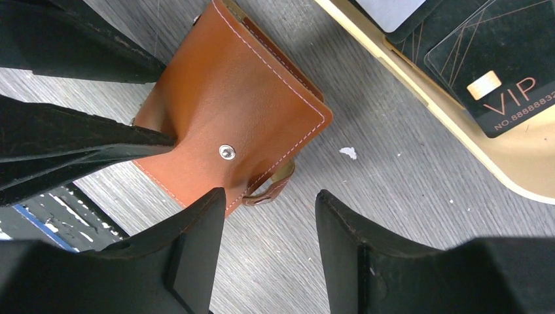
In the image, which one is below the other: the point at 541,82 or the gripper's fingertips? The gripper's fingertips appear below the point at 541,82 in the image.
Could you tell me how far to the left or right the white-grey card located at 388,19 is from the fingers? My estimate is 5 centimeters right.
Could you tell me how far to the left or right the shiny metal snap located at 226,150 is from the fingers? My estimate is 2 centimeters left.
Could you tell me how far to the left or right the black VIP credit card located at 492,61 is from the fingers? My estimate is 9 centimeters right.
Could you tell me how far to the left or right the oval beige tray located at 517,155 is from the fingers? My estimate is 12 centimeters right.
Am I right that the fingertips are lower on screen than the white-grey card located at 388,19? Yes.
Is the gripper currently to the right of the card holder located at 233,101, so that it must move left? yes
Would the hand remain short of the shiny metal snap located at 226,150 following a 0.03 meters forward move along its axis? no
